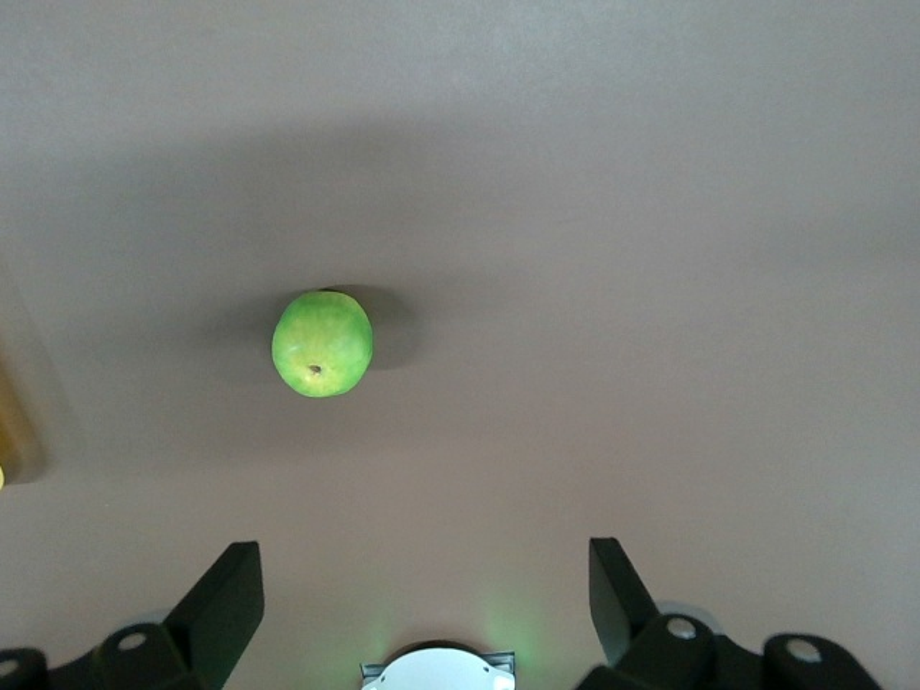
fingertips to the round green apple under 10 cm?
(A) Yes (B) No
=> (B)
